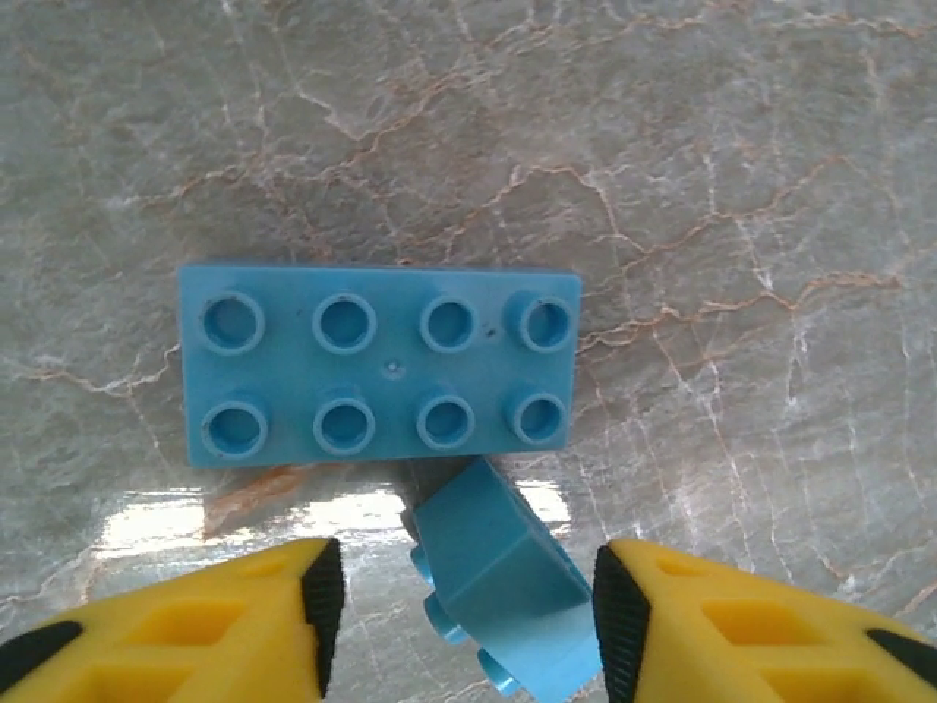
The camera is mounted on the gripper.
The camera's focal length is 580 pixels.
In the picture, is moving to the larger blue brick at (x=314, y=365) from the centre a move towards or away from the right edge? Away from
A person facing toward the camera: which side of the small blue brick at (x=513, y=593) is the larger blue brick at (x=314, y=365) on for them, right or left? Right
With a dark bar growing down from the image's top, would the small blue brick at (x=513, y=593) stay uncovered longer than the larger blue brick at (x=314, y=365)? Yes
